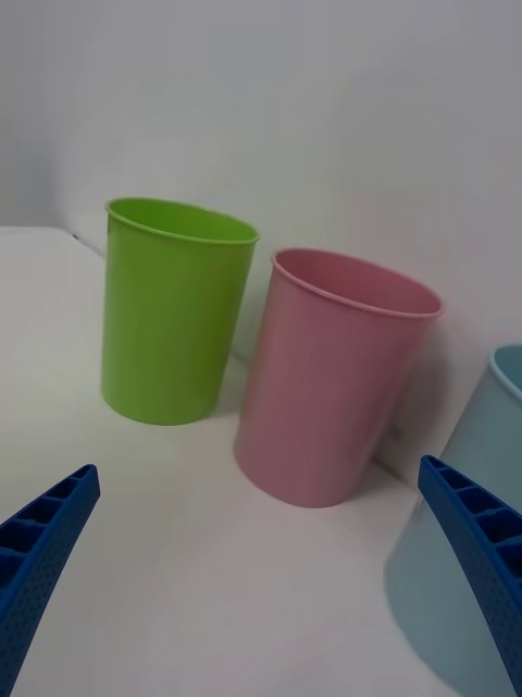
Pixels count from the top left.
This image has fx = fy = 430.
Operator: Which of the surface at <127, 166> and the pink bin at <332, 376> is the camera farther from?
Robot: surface at <127, 166>
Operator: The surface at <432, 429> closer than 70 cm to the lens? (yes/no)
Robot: yes
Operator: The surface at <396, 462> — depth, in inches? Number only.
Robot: 20.0
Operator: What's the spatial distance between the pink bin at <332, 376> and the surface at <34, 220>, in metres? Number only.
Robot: 1.068
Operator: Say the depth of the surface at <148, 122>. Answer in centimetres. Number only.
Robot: 70.5
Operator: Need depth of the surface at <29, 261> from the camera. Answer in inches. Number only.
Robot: 32.4
